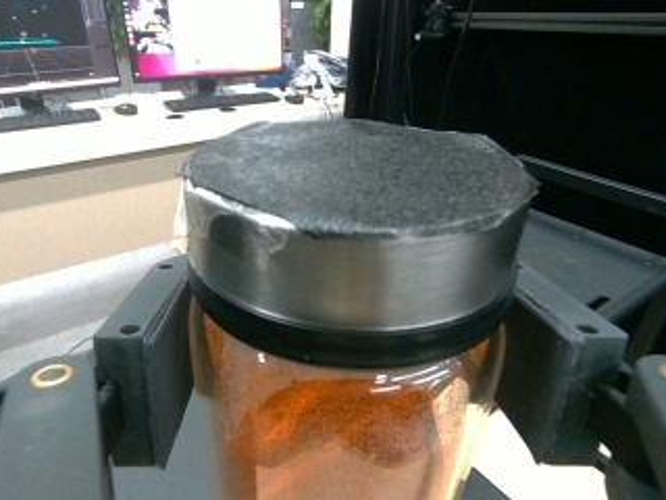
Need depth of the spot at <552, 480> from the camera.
51.5 centimetres.

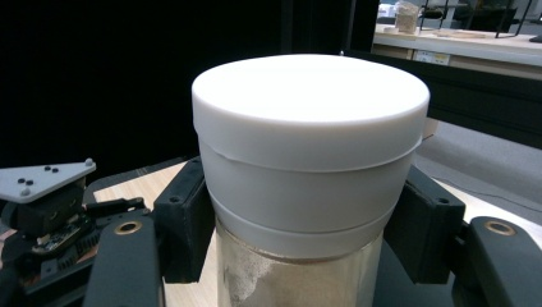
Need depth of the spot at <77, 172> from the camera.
23.3 centimetres.

